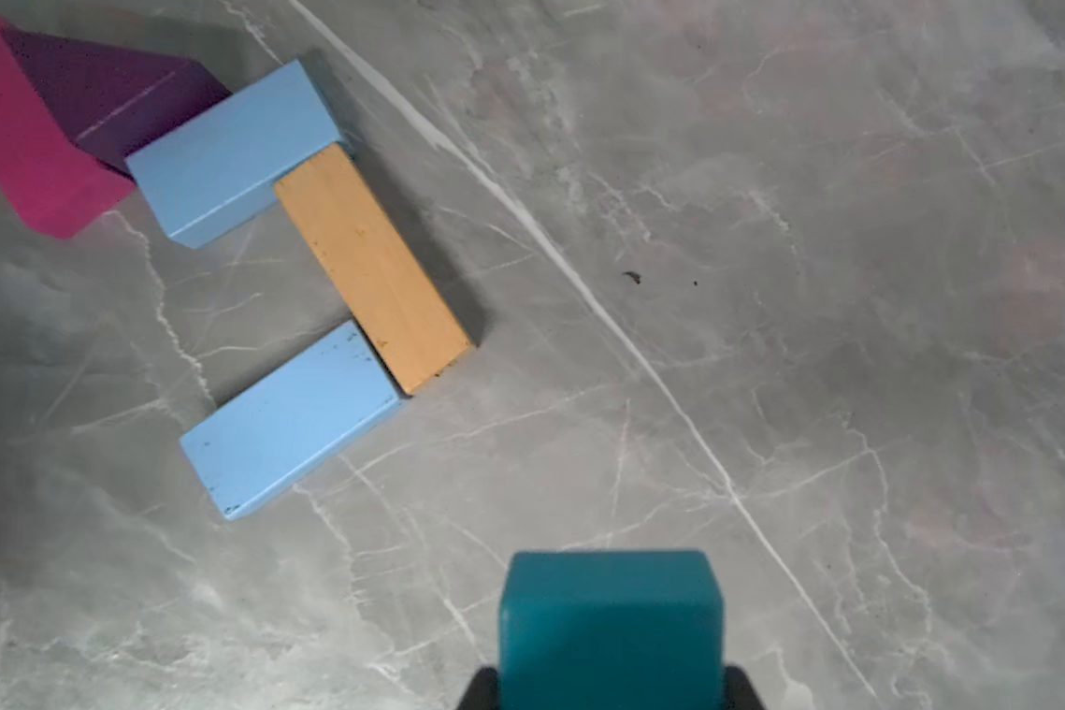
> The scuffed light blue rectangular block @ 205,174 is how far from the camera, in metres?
The camera is separated from the scuffed light blue rectangular block @ 205,174 by 0.199 m.
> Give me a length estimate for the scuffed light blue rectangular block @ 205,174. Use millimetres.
Taking its longest dimension, the scuffed light blue rectangular block @ 205,174 measures about 62 mm.
